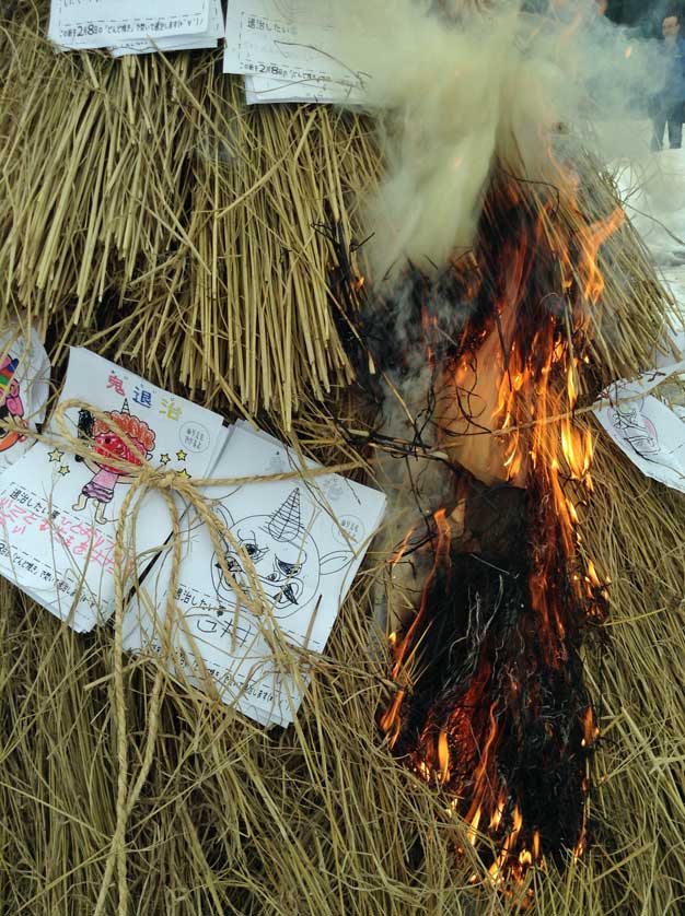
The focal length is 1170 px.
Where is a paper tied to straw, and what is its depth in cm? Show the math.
Location: (277, 578)
Endpoints: (200, 685), (316, 467)
Apparent span = sqrt((316 - 200)^2 + (685 - 467)^2) = 247 px
Actual span ≈ 19.5 cm
Depth = focal length * actual span / apparent span = 1170 * 19.5 / 247 = 92.4 cm
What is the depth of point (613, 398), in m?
0.989
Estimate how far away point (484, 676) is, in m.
0.914
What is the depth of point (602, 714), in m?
0.956
